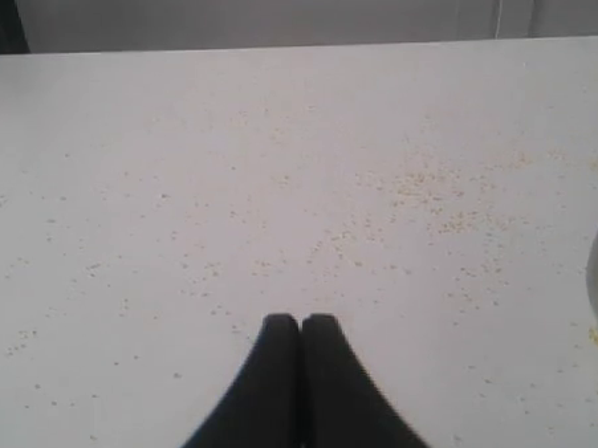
Between pixel x=450, y=32 and pixel x=174, y=446, what's closest to the camera?
Pixel x=174, y=446.
Distance of pixel x=116, y=145 from the lens?
Close to 542 mm.
From the camera's point of view, which is nearer: pixel x=158, y=424 or pixel x=260, y=347?
I'd say pixel x=260, y=347.
What is the direct line distance between pixel x=450, y=32 and pixel x=61, y=90?
I'd say 699 mm.
